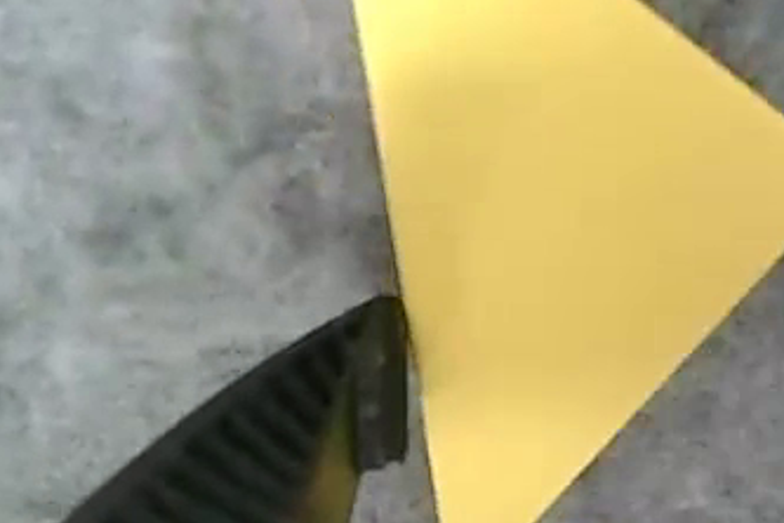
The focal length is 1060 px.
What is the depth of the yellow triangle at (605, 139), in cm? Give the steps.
Real span: about 4.2 cm
Endpoints: (385, 177), (775, 111)
Apparent span = sqrt((775 - 385)^2 + (177 - 111)^2) = 396 px
Depth = focal length * real span / apparent span = 1060 * 4.2 / 396 = 11.2 cm
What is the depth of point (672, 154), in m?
0.112
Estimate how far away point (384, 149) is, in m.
0.111
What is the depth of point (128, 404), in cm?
12.9
